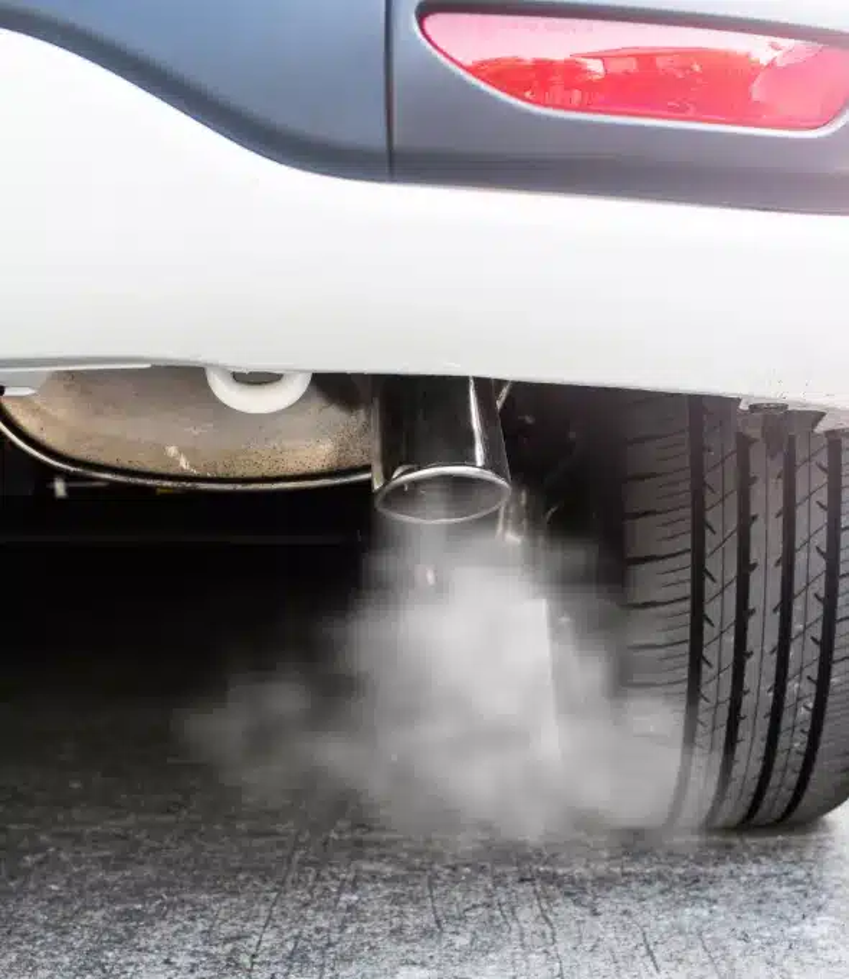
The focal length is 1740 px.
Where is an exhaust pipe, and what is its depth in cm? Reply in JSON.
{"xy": [438, 449], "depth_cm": 119.7}
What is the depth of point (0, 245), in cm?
103.7
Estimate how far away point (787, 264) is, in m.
1.06
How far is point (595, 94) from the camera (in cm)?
103.6
